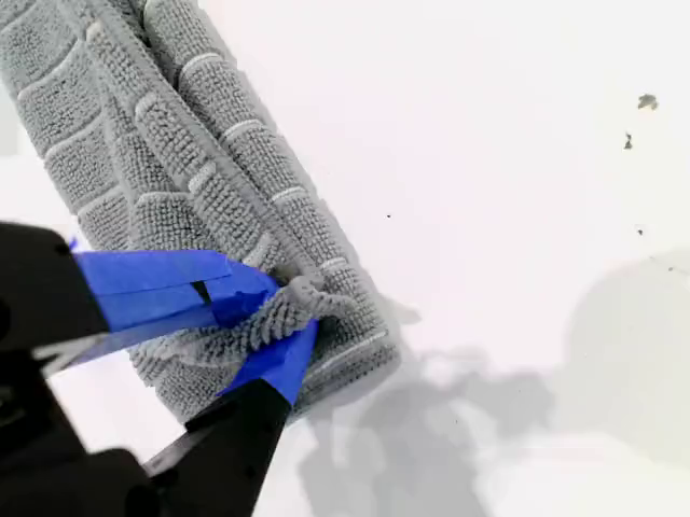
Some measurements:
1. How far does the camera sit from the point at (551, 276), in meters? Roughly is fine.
I'd estimate 0.12 m.
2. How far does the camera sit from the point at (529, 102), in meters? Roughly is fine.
I'd estimate 0.12 m.
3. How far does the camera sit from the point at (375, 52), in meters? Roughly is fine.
I'd estimate 0.13 m.
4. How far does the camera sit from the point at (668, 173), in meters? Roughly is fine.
I'd estimate 0.11 m.
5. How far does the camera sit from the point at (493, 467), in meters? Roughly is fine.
I'd estimate 0.14 m.
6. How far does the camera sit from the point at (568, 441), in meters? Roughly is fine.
I'd estimate 0.13 m.
